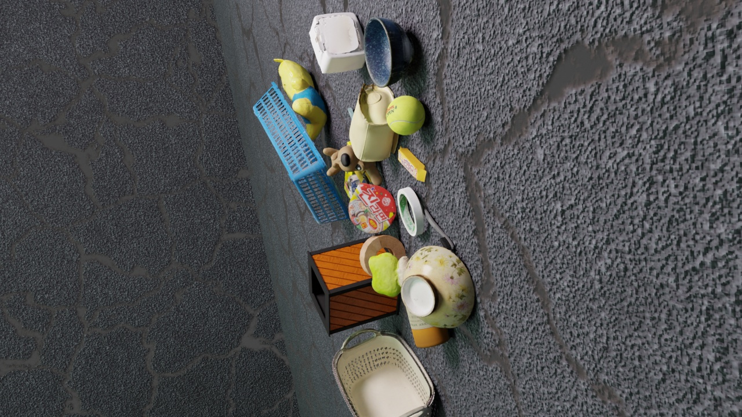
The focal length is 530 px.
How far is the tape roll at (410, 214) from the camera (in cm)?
100.6
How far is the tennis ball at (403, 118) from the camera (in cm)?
89.2
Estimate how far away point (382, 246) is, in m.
1.097
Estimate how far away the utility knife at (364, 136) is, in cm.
118.5
